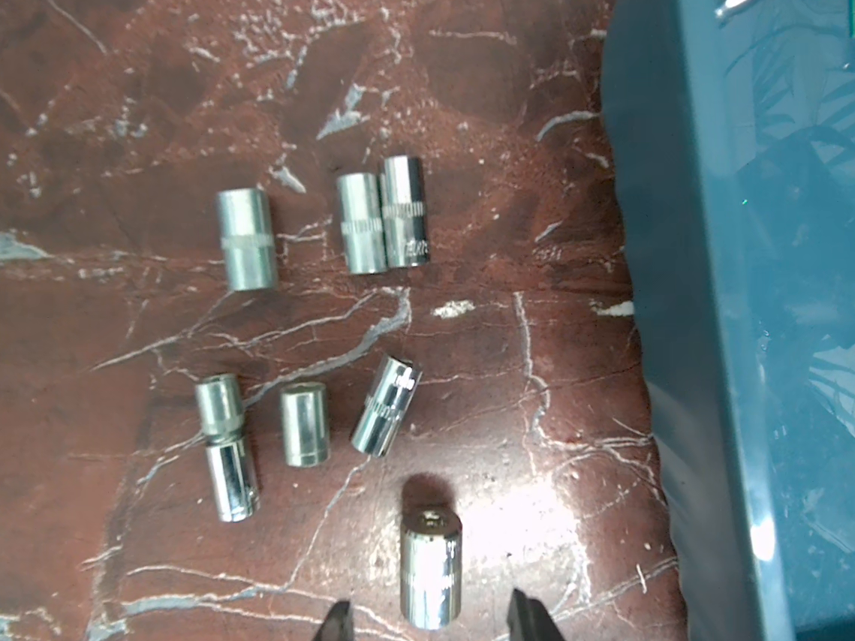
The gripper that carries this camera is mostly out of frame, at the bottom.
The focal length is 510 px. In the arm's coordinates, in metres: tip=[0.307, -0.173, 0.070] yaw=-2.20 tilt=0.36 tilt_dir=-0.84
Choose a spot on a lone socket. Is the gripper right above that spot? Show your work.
Lone socket: pixel (429, 558)
Going straight down, the gripper lands at: (421, 500)
Gap right in the image ≈ 0.001 m
Gap up in the image ≈ -0.010 m
Image right, in the arm's axes = (cos(yaw), sin(yaw)) = (cos(-2.20), sin(-2.20)) = (-0.589, -0.808)
Image up, in the arm's axes = (-sin(yaw), cos(yaw)) = (0.808, -0.589)
Move = gap right × image right + gap up × image up = 0.001 × (-0.589, -0.808) + (-0.010) × (0.808, -0.589) = (-0.009, 0.005) m
Target = tip + move = (0.307, -0.173) + (-0.009, 0.005) = (0.298, -0.168) m
Distance to move = √((-0.009)² + 0.005²) = 0.010 m
Lined up (within 0.02 m)? 0.010 < 0.02, so yes
